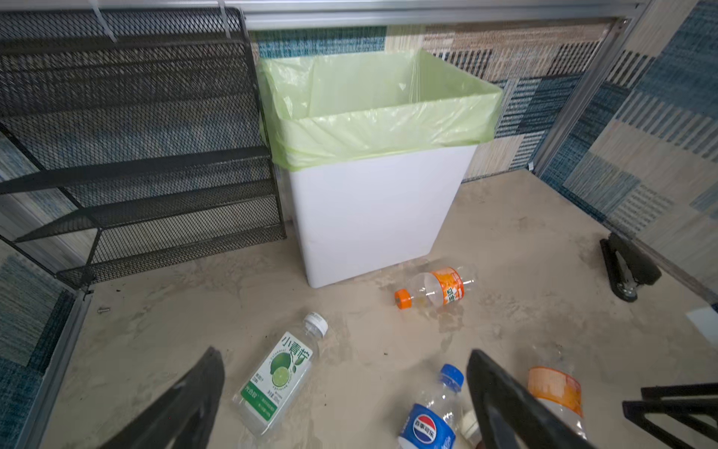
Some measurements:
The physical width of the green lime label at (270,387) comes out to 5.6 cm.
Looking at the bin and the green lime label at (270,387), the camera sits closer to the bin.
